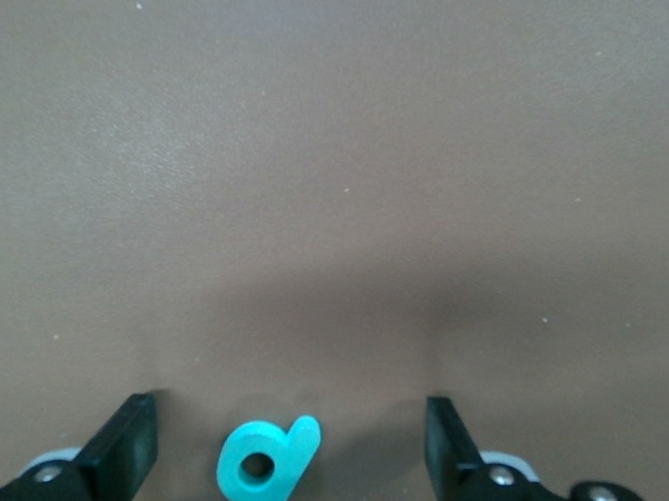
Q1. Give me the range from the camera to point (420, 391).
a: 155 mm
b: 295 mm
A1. a: 155 mm

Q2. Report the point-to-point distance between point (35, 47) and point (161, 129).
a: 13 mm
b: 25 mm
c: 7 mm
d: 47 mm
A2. d: 47 mm

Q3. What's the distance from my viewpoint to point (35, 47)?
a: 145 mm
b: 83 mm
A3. a: 145 mm

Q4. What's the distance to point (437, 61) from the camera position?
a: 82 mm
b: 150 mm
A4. b: 150 mm

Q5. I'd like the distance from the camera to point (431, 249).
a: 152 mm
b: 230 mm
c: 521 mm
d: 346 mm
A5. a: 152 mm

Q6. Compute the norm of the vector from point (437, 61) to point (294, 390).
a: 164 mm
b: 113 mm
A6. b: 113 mm

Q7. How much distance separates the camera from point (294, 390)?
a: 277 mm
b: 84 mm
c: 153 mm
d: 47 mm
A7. c: 153 mm

